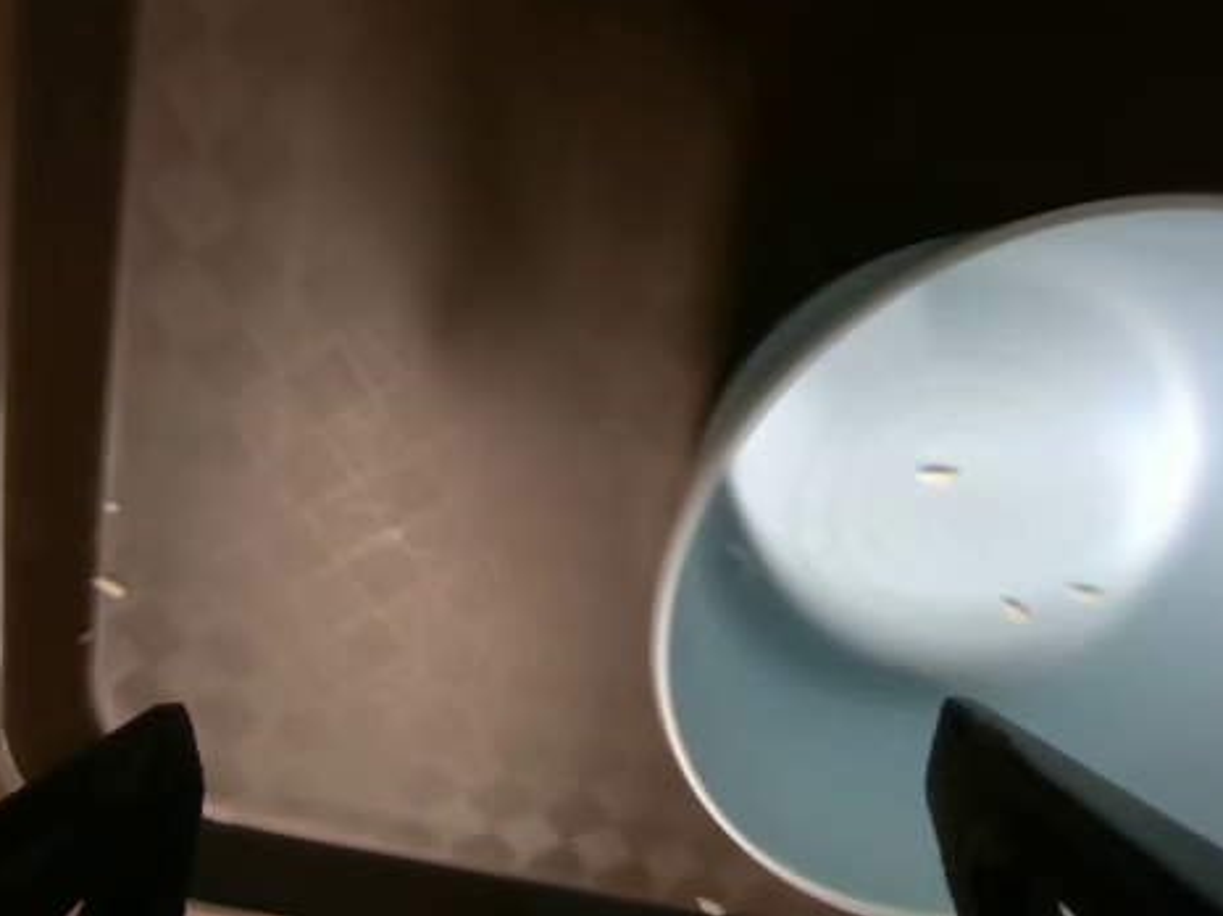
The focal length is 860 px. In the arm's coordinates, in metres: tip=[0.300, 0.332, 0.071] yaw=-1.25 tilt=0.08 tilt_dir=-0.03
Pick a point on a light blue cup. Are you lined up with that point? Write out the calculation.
Light blue cup: at (1213, 675)
Going straight down, the gripper lands at: (561, 498)
Error right in the picture ≈ 0.125 m
Error up in the picture ≈ -0.028 m
Picture right, in the arm's axes = (cos(yaw), sin(yaw)) = (cos(-1.25), sin(-1.25)) = (0.315, -0.949)
Picture up, in the arm's axes = (-sin(yaw), cos(yaw)) = (0.949, 0.315)
Move = error right · picture right + error up · picture up = 0.125 · (0.315, -0.949) + (-0.028) · (0.949, 0.315) = (0.013, -0.127) m
Goal = tip + move = (0.300, 0.332) + (0.013, -0.127) = (0.313, 0.205) m
Length of the move = √(0.013² + (-0.127)²) = 0.128 m
Lined up (within 0.02 m)? 0.128 ≥ 0.02, so no
